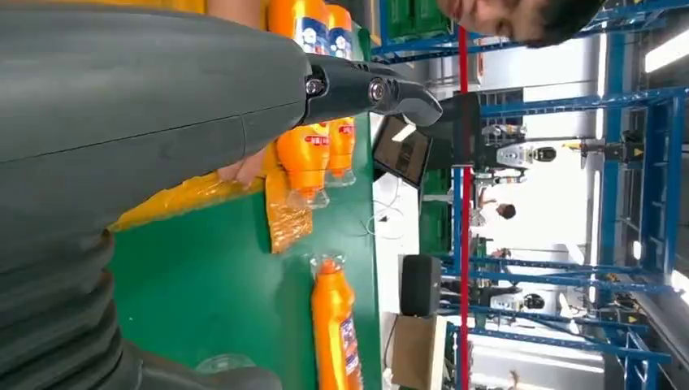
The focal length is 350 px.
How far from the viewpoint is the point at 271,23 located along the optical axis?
461mm
